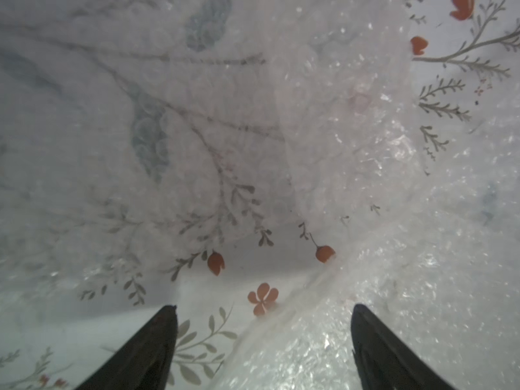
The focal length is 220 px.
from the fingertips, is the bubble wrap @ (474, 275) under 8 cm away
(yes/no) no
